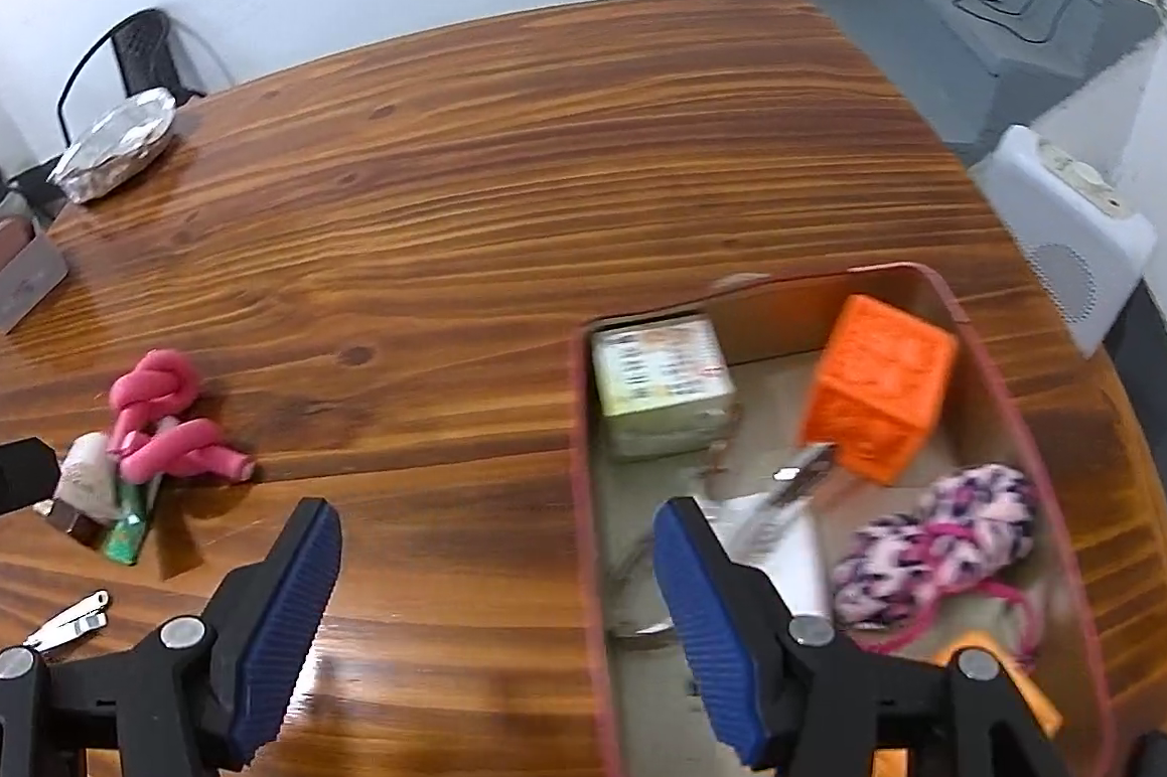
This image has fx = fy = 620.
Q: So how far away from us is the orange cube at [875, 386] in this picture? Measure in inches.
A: about 8.3 inches
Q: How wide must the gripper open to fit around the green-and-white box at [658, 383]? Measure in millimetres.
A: about 55 millimetres
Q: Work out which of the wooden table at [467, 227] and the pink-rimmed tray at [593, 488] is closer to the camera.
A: the pink-rimmed tray
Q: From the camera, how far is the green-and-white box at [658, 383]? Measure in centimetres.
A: about 24.4 centimetres
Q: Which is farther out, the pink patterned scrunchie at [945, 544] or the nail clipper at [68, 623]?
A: the nail clipper
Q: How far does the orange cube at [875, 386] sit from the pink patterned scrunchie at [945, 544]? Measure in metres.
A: about 0.069 metres
